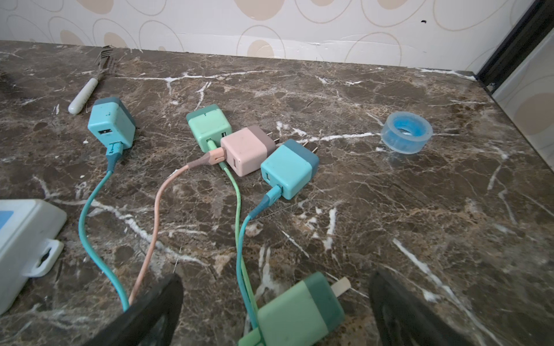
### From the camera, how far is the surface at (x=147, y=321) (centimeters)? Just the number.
7.1

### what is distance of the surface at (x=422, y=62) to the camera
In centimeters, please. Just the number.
36.4

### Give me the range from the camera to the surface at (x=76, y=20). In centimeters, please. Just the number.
41.6

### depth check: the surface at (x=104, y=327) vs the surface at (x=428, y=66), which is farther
surface at (x=428, y=66)

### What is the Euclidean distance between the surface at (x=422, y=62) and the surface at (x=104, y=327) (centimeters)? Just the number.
54.4

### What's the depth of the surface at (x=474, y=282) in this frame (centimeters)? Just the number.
14.9

